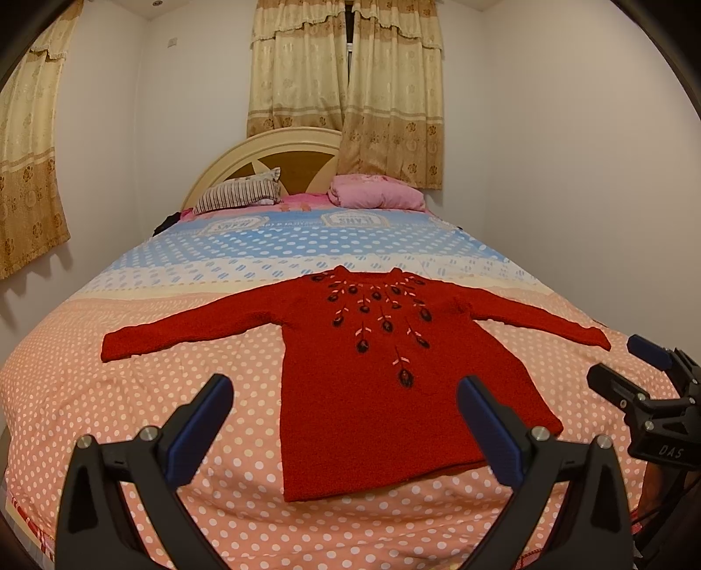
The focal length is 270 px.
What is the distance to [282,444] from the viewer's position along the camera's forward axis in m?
0.26

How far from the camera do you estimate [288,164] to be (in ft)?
5.84

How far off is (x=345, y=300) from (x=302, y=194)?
151.1 cm

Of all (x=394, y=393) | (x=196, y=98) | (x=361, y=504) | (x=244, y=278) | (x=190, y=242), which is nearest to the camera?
(x=361, y=504)

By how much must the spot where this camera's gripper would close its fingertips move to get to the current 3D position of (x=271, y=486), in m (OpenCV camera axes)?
(-0.072, 0.158, 0.089)

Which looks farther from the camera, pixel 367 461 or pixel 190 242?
pixel 190 242

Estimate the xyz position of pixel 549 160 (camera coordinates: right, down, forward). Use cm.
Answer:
(129.6, -86.7, 112.6)

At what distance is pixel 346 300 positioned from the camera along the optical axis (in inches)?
21.55

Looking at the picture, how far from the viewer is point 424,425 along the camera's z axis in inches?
11.08

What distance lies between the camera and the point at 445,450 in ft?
0.81

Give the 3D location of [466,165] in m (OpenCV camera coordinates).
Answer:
(1.039, -1.118, 1.870)

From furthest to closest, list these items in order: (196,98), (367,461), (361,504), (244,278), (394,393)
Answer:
(196,98) > (244,278) > (394,393) > (367,461) > (361,504)

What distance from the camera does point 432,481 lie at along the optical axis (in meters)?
0.23

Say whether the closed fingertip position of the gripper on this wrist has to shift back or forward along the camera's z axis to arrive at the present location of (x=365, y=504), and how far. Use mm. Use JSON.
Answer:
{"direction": "forward", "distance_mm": 83}

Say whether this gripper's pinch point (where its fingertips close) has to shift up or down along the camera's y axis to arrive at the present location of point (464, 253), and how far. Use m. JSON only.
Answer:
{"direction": "up", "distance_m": 0.194}

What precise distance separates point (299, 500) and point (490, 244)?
2.38m

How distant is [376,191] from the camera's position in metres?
1.49

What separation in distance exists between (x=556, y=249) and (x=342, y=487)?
1765 mm

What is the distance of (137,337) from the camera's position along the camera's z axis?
15.82 inches

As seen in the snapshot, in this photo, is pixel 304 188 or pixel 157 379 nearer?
pixel 157 379

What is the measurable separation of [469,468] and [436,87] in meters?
2.33

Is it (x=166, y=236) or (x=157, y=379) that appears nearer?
(x=157, y=379)

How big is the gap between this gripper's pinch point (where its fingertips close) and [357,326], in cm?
32.2

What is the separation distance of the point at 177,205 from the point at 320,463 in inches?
90.78

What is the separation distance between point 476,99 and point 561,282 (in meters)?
1.62

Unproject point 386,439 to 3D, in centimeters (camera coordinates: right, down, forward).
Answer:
(4.9, 15.7, 26.7)

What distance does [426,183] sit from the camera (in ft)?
6.23
